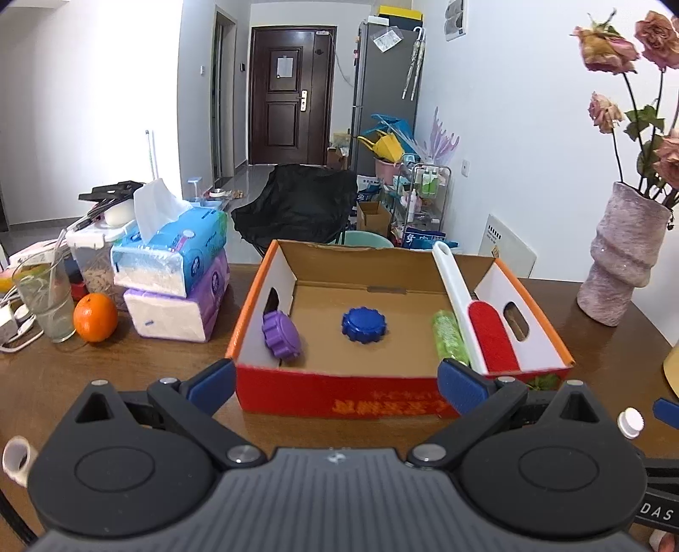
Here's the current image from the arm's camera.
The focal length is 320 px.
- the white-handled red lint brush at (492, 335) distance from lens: 32cm
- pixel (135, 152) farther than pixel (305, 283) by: 165cm
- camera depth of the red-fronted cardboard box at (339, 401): 26cm
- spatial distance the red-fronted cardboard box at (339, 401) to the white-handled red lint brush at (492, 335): 19cm
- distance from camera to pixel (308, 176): 157cm
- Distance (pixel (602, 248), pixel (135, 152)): 294cm
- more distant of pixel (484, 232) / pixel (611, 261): Pixel (484, 232)
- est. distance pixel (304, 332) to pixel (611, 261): 50cm
